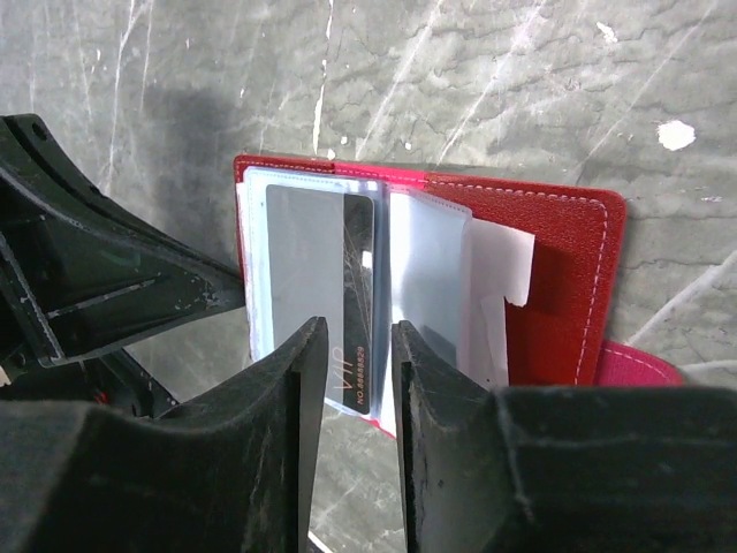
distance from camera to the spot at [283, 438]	8.3 centimetres
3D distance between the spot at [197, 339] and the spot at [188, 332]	1.1 centimetres
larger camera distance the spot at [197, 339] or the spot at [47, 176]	the spot at [197, 339]
